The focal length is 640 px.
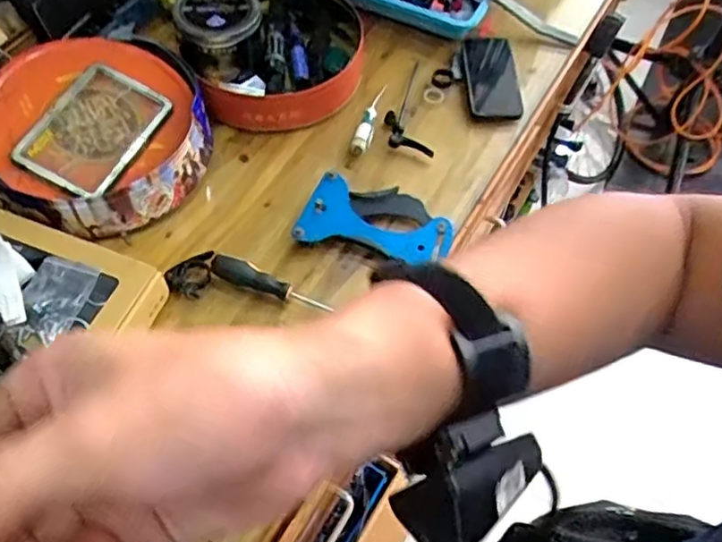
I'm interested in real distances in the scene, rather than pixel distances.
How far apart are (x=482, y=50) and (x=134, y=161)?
0.563 metres

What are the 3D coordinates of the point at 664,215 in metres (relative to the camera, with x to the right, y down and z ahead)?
(0.145, -0.026, 0.316)

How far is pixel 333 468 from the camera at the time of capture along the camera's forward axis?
0.678ft

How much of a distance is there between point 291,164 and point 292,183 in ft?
0.111

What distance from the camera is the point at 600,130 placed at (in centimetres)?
223.5

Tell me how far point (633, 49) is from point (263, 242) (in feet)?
5.973

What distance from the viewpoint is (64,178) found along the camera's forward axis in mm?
776

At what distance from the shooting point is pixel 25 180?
2.536ft

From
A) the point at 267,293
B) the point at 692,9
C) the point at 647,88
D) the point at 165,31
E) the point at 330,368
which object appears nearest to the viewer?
the point at 330,368

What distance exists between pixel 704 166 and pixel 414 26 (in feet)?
4.976

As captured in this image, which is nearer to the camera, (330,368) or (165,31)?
(330,368)

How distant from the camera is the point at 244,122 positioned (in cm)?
93.9

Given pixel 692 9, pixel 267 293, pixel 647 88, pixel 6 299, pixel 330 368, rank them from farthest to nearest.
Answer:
pixel 647 88
pixel 692 9
pixel 267 293
pixel 6 299
pixel 330 368

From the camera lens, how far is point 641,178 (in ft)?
7.341

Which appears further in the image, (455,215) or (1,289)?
(455,215)

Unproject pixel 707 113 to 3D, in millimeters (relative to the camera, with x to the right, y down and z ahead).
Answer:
(1176, -535, 2266)

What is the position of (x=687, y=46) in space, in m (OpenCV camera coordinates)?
(1.084, -0.747, 2.223)

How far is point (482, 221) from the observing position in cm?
103.4

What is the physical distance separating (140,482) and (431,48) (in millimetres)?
1003

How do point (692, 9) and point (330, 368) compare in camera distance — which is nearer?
point (330, 368)

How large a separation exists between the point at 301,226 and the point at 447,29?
0.482 meters

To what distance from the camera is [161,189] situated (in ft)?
2.636

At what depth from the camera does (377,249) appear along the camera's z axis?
2.728 ft
